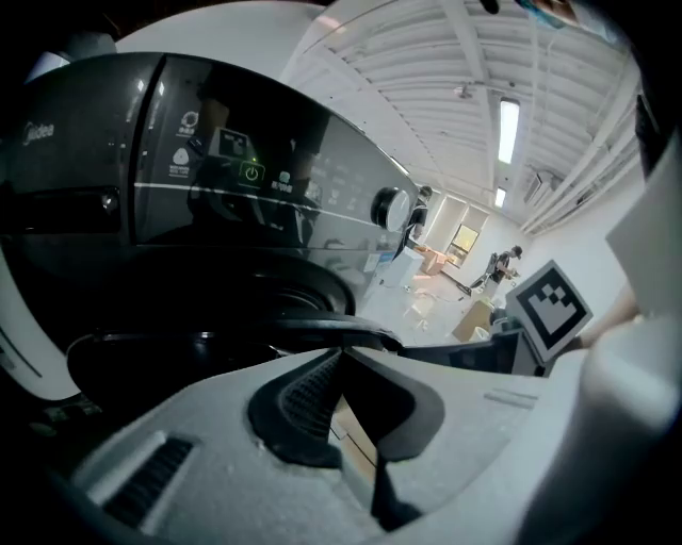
Q1. Let me know whether the spot at (412, 313) is farther from the camera than 3.9 m.
A1. no

Q2. Which is nearer to the camera, would you say: the spot at (471, 331) or the spot at (385, 161)?
A2. That would be the spot at (385, 161).

Q3. How far is the spot at (369, 157) from me, looking through this camera?
A3. Roughly 0.16 m.

Q4. How far does the camera sit from the spot at (454, 185)?
A4. It's roughly 4.12 m from the lens.

Q5. Which one is closer to the lens, the spot at (442, 333) or the spot at (359, 198), in this image?
A5. the spot at (359, 198)

Q6. distance from the spot at (442, 333) to the spot at (359, 198)?
A6. That's roughly 2.40 m.

